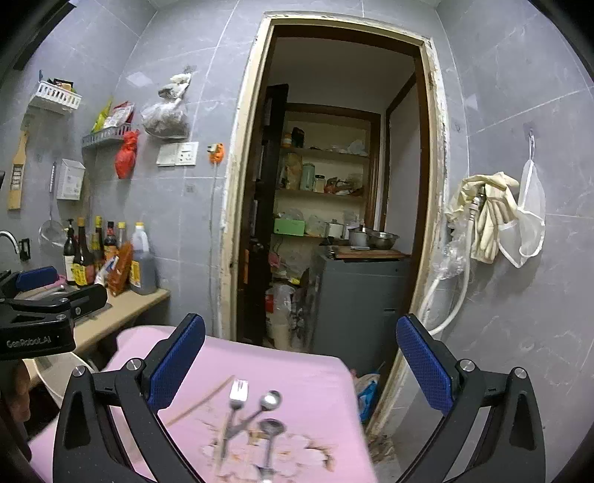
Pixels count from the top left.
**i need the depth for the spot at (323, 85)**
1668 mm, roughly.

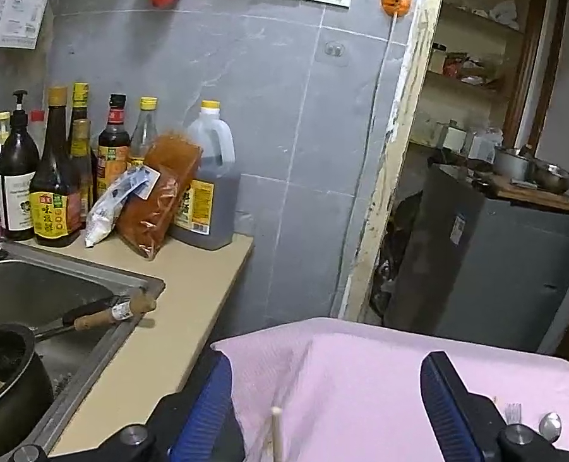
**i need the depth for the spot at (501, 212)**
1041 mm, roughly.

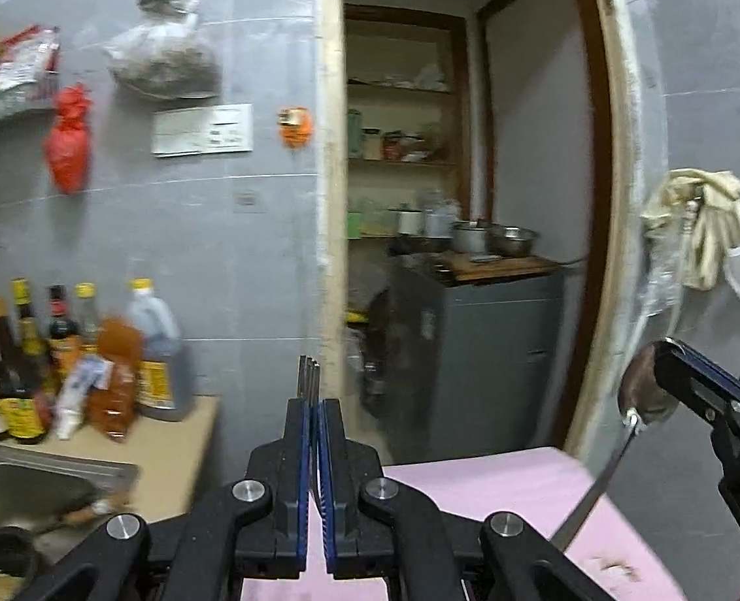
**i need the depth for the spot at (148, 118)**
577 mm, roughly.

